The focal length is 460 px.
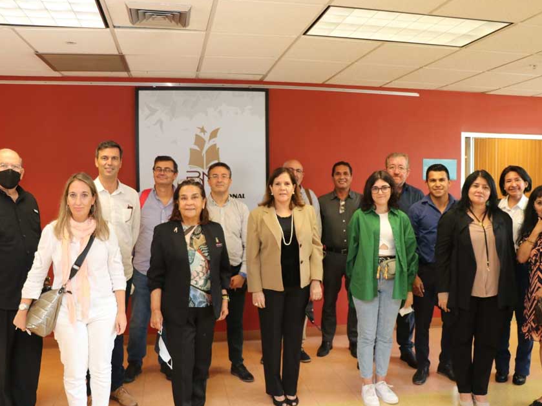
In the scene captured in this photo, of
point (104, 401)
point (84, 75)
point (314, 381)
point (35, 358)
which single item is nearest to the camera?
point (104, 401)

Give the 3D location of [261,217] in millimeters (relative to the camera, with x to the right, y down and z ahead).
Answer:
(-69, 101, 3256)

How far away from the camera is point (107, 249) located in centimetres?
276

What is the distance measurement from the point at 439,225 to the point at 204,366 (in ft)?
6.27

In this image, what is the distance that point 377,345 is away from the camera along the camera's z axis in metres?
3.40

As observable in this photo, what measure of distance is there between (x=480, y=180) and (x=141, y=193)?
2737 millimetres

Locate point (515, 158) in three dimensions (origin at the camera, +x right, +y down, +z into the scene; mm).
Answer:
(4021, -734, 7543)

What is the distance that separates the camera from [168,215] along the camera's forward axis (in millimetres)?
3814

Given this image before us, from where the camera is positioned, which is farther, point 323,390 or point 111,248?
point 323,390

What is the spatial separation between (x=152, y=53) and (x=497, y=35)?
2.85 m

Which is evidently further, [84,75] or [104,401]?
[84,75]

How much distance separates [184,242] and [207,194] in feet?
6.65

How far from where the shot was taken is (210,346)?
3022 mm

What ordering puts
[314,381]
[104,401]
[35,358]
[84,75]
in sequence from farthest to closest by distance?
[84,75] > [314,381] > [35,358] > [104,401]

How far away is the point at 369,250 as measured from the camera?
329cm

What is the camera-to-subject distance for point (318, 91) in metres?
5.23

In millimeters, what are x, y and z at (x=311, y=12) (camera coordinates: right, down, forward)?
(276, -1292, 3116)

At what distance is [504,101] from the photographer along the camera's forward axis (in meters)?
5.82

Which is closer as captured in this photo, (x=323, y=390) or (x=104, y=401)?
(x=104, y=401)

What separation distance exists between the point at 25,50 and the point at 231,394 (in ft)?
10.8

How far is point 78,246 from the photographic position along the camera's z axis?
8.77 ft

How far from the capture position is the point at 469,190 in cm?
322

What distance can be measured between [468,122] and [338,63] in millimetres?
2238
